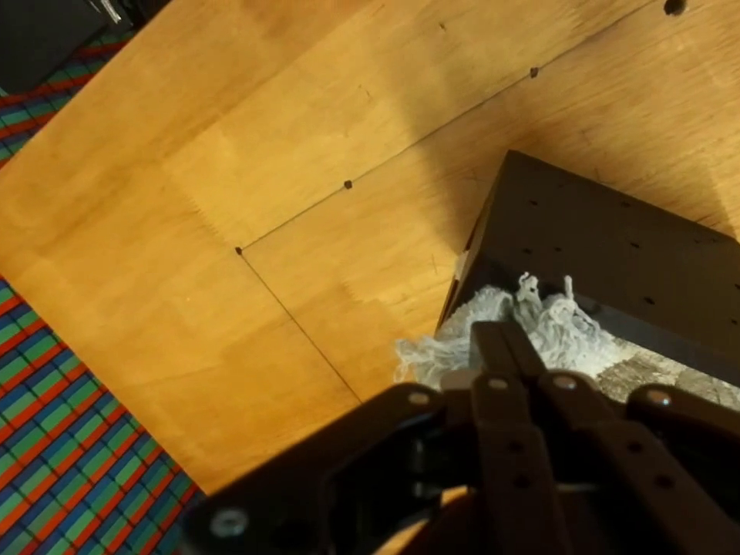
| pixel (84, 307) depth from viewpoint (mm) | 484 |
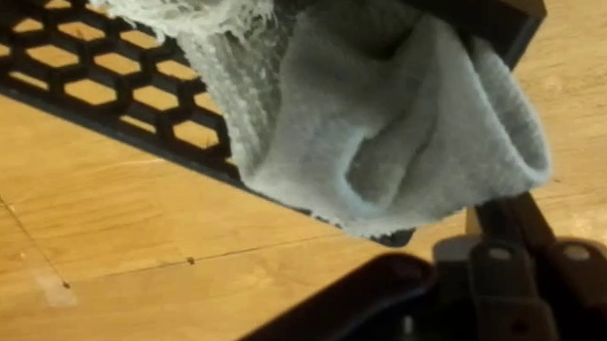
| the grey towel at (395, 123) depth from viewpoint (mm) | 164 |
